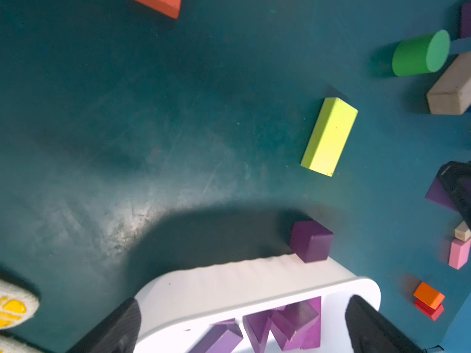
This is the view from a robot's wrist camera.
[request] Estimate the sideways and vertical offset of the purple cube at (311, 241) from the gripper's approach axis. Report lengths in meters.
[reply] right 0.065 m, then down 0.047 m
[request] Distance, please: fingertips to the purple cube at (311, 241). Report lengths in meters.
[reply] 0.120 m
